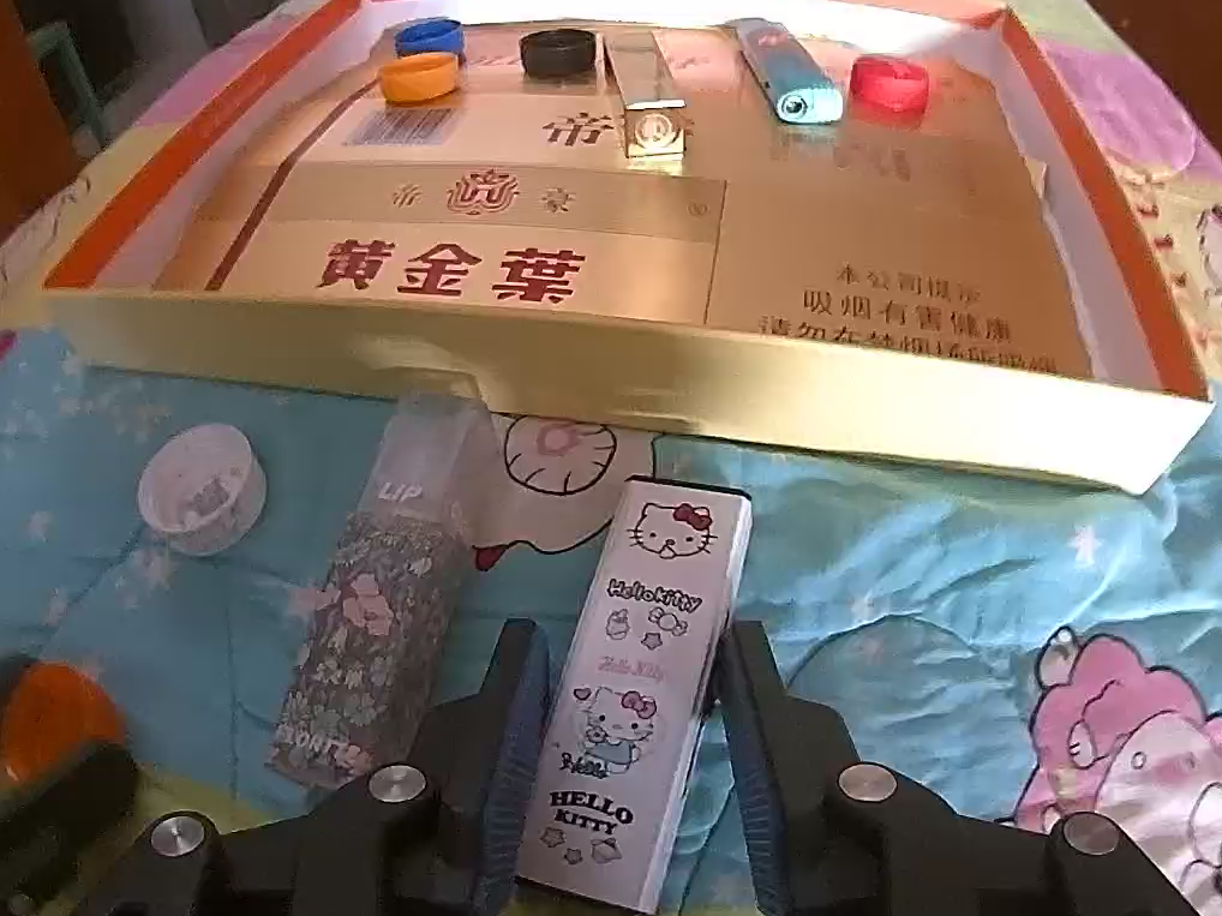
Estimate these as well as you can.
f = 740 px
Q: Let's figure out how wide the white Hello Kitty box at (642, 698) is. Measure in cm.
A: 2.5 cm wide.
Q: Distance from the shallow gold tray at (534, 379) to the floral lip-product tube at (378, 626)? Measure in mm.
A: That's roughly 61 mm.
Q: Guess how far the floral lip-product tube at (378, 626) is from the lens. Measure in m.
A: 0.118 m.
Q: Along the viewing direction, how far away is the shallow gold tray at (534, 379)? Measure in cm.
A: Looks like 15.3 cm.
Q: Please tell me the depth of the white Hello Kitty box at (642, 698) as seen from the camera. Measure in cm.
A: I'd estimate 11.7 cm.
